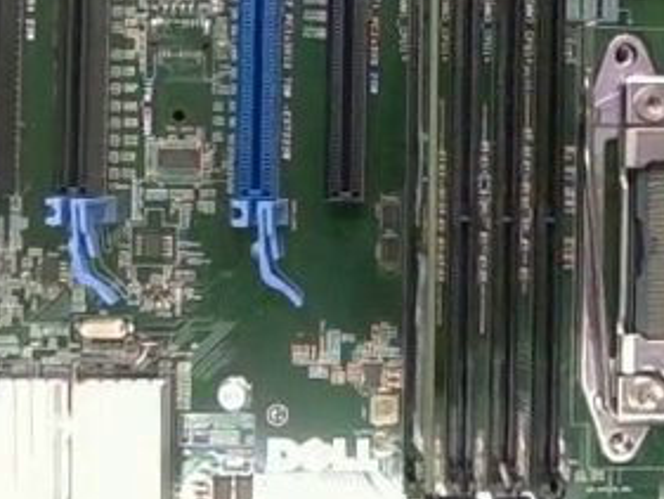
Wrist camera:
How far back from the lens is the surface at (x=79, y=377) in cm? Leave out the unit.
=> 23.0
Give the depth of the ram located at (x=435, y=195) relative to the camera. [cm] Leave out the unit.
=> 22.2
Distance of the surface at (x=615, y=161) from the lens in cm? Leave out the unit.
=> 21.9
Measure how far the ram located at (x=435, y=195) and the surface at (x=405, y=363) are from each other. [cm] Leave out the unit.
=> 4.1
